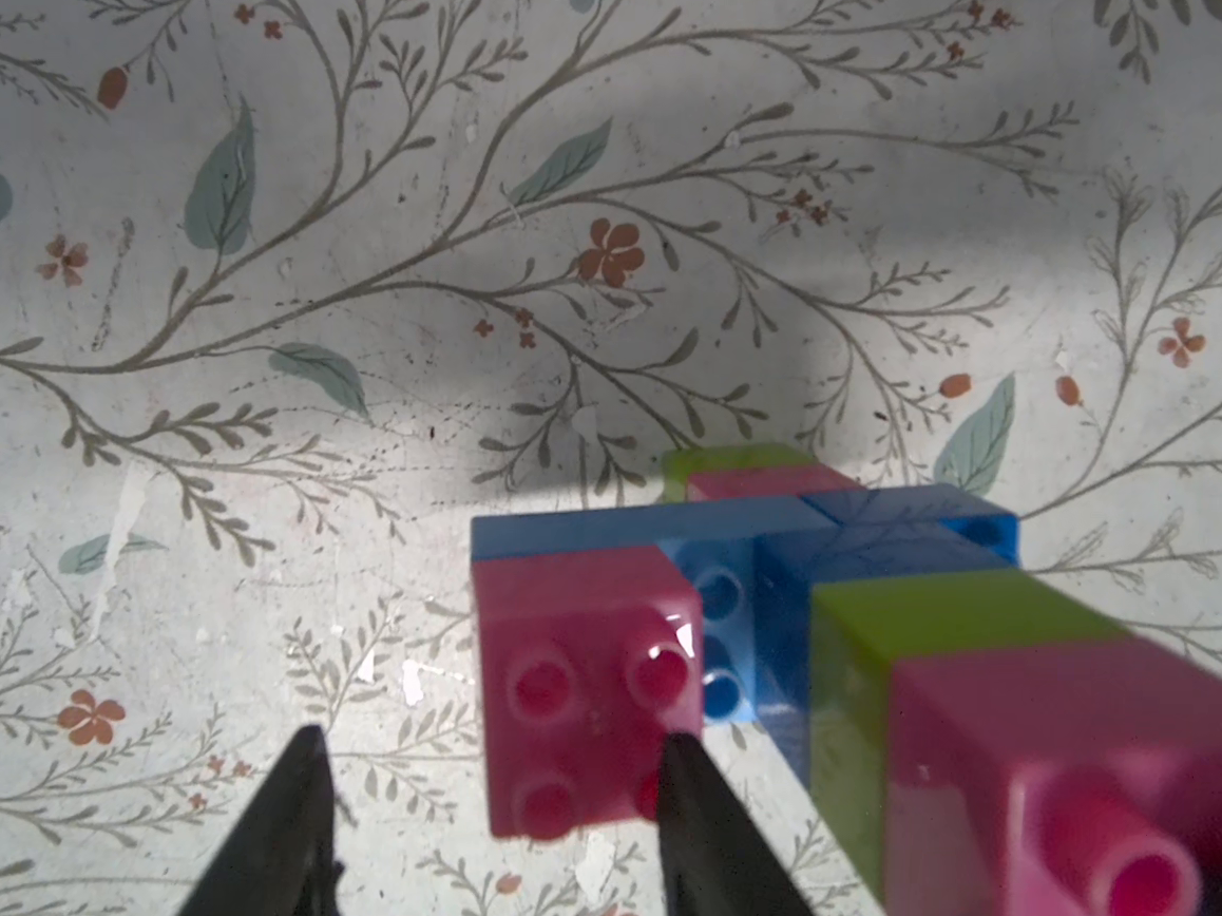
width (the pink lego brick @ column 584, row 621) (cm) ... 3
the pink lego brick @ column 584, row 621 distance from viewpoint (cm) ... 10
